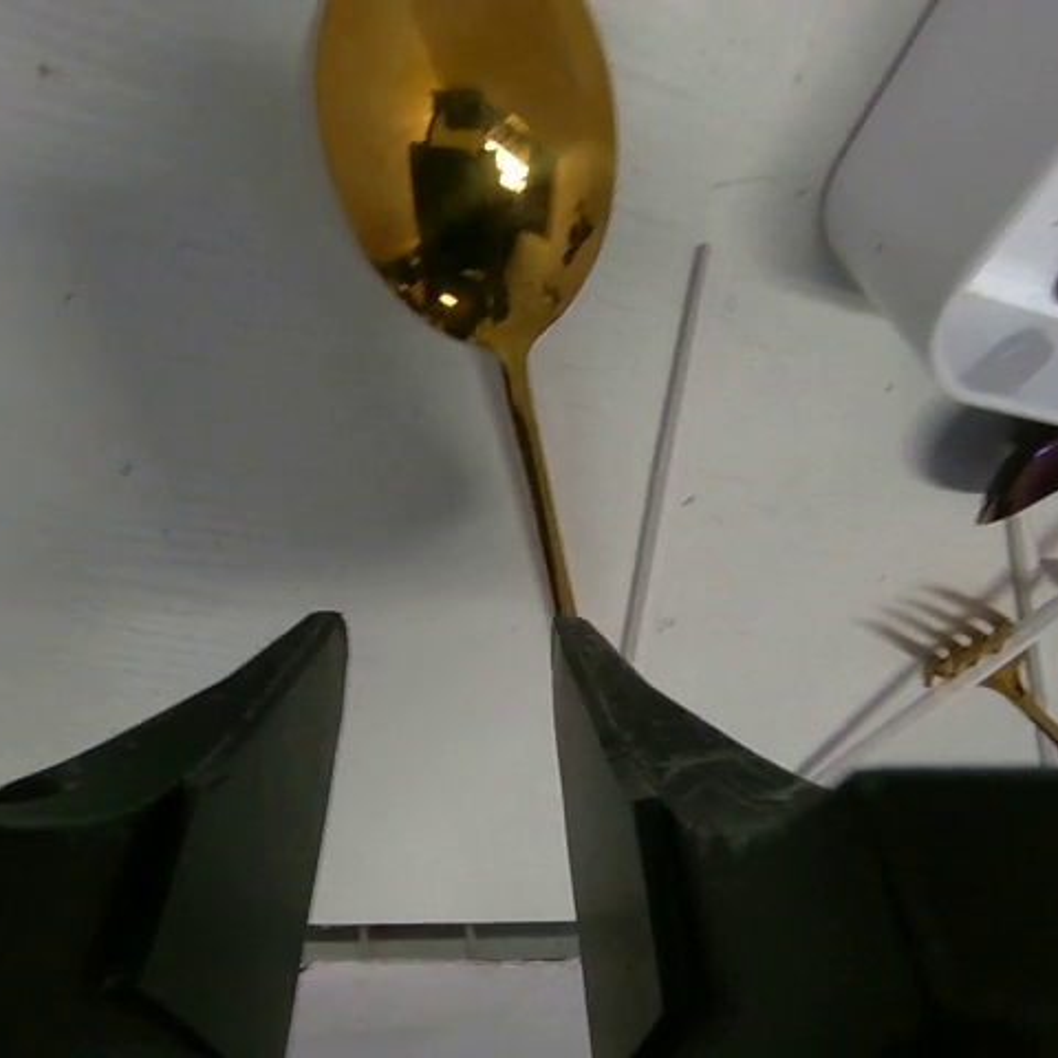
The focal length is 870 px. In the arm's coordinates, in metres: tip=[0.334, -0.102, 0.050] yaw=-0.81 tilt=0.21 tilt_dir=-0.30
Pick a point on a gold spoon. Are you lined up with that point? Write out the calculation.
Gold spoon: at (466, 111)
Spot straight below the gripper: (417, 491)
Gap right in the image ~ 0.009 m
Gap up in the image ~ 0.076 m
Image right, in the arm's axes = (cos(yaw), sin(yaw)) = (cos(-0.81), sin(-0.81)) = (0.689, -0.724)
Image up, in the arm's axes = (-sin(yaw), cos(yaw)) = (0.724, 0.689)
Move = gap right * image right + gap up * image up = 0.009 * (0.689, -0.724) + 0.076 * (0.724, 0.689) = (0.061, 0.046) m
Goal = tip + move = (0.334, -0.102) + (0.061, 0.046) = (0.395, -0.056) m
Distance to move = sqrt(0.061**2 + 0.046**2) = 0.076 m
Lined up (within 0.02 m)? 0.076 >= 0.02, so no
